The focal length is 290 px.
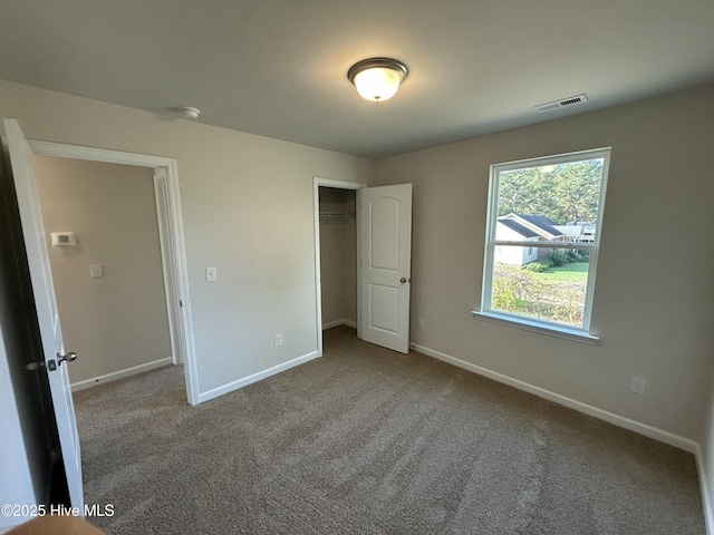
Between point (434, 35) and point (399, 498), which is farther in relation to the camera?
point (399, 498)

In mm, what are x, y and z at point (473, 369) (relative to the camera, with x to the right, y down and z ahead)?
(1235, 1082, 3094)

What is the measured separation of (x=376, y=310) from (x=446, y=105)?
8.08 ft

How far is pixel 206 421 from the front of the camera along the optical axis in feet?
7.60

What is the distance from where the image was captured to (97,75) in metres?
1.61

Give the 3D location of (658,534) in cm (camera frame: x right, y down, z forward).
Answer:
(151, 134, 146)

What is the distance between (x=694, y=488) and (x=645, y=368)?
71 centimetres

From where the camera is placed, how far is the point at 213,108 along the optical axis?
208 centimetres

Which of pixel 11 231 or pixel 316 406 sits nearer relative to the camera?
pixel 11 231

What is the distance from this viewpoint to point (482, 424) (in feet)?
7.50

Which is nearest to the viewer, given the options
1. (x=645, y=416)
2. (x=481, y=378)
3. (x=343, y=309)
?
(x=645, y=416)

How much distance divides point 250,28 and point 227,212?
162 cm

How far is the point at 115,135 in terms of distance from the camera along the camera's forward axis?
2.02 meters

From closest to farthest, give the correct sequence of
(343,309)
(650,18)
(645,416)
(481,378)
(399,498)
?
(650,18)
(399,498)
(645,416)
(481,378)
(343,309)

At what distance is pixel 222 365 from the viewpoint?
269 centimetres

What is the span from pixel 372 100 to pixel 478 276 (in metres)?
1.98

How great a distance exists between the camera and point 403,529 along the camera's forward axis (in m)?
1.48

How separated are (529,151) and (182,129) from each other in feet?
9.49

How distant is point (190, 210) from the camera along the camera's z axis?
2396 millimetres

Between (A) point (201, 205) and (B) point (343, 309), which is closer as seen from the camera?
(A) point (201, 205)

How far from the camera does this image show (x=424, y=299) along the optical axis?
136 inches

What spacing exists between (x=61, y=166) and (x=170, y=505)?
2857 millimetres

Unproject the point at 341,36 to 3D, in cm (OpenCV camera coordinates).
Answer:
(-7, -103, 130)
